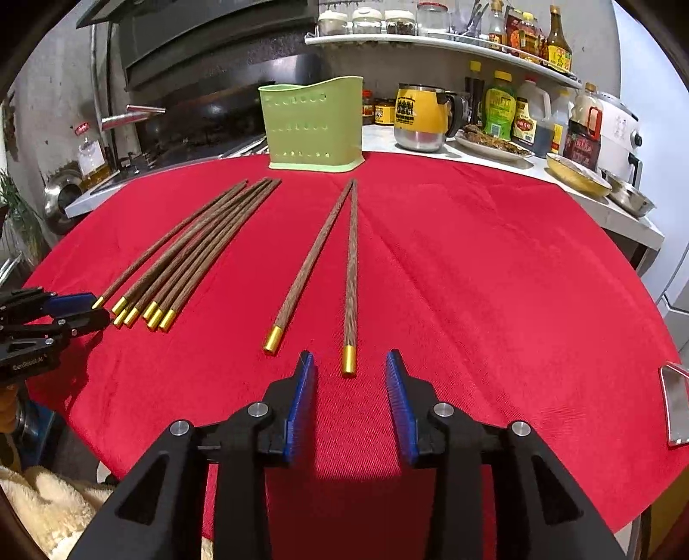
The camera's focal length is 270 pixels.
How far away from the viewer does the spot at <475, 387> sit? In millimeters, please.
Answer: It's 121 mm away.
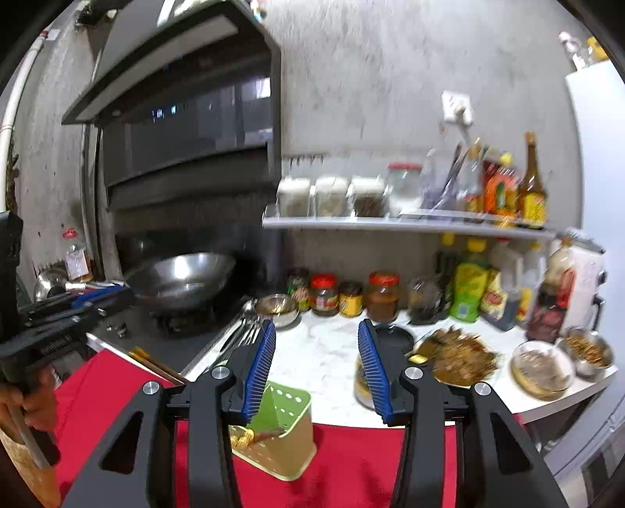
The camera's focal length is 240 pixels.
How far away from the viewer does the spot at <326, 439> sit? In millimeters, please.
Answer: It's 309 mm away.
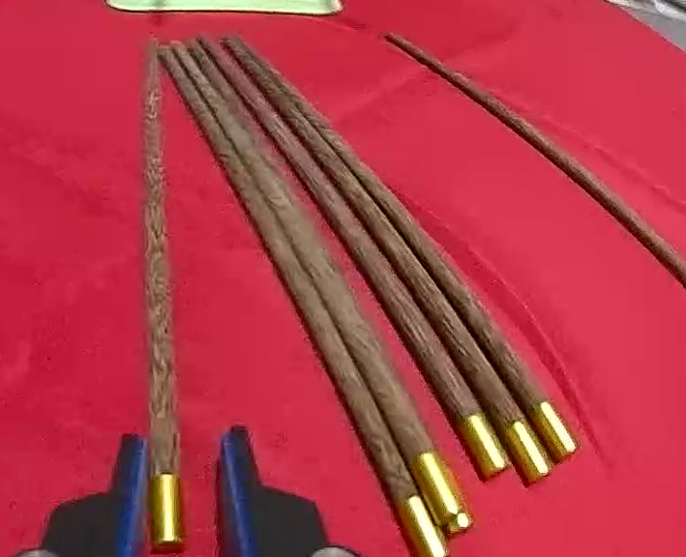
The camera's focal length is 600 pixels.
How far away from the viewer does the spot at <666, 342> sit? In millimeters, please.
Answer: It's 194 mm away.
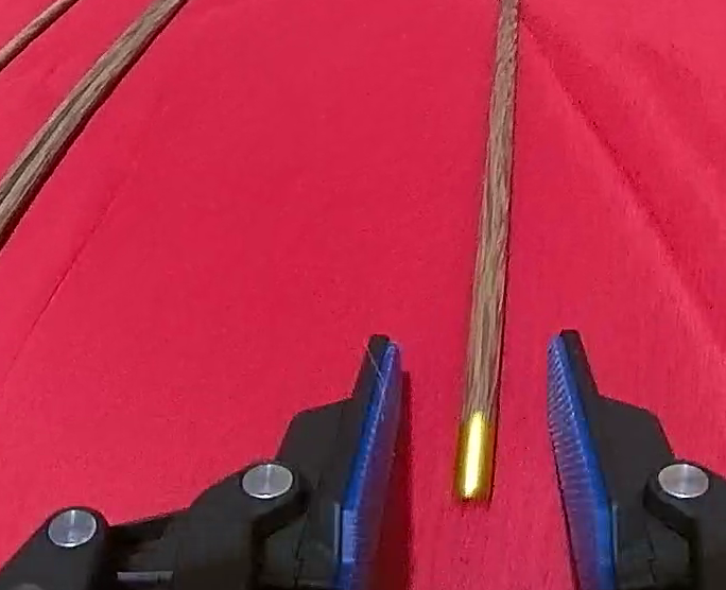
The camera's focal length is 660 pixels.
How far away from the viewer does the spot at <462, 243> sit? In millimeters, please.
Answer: It's 157 mm away.
